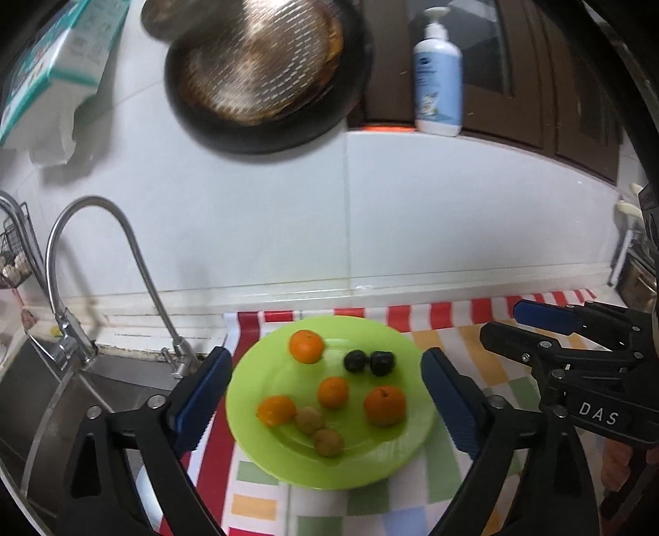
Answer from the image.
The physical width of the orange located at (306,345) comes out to 41 mm.
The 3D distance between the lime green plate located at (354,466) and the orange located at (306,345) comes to 141 mm.
